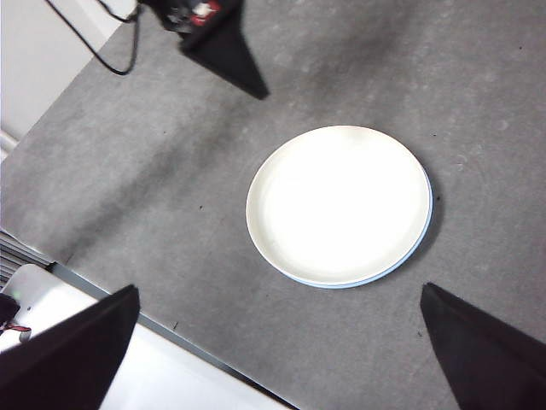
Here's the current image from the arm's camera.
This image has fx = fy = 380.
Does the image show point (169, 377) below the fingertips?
Yes.
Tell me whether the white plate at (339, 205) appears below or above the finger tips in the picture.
The white plate at (339, 205) appears above the finger tips in the picture.
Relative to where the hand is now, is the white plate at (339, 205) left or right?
Horizontally, the white plate at (339, 205) is offset from the gripper to the right.
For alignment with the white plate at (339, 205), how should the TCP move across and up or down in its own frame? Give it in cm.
The sideways and vertical offset from the gripper's axis to the white plate at (339, 205) is 6.9 centimetres right and 9.3 centimetres down.
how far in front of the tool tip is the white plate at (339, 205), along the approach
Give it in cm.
The gripper's remaining advance to be level with the white plate at (339, 205) is 31.6 centimetres.
